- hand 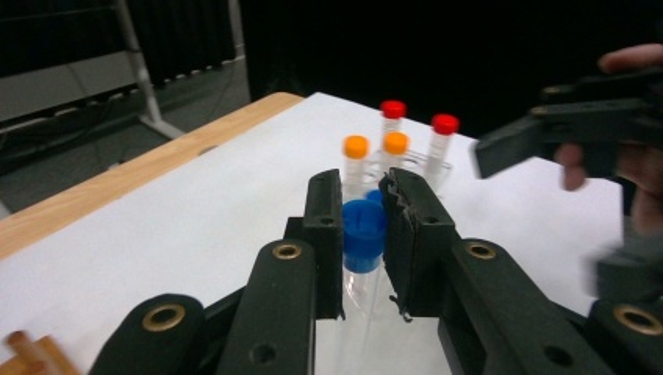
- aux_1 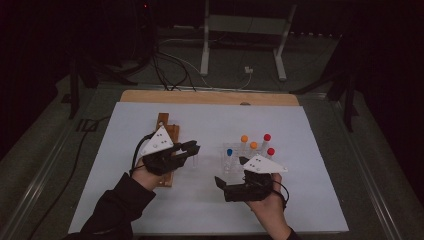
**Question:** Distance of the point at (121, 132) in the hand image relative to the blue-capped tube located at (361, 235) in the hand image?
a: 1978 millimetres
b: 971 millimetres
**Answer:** a

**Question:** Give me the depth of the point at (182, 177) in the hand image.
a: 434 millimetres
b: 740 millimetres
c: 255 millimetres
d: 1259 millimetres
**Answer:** a

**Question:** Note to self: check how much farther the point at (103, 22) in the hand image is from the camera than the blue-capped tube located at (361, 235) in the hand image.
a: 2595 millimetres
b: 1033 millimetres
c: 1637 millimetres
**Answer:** c

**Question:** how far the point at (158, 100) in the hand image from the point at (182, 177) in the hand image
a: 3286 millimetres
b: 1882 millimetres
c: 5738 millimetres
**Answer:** b

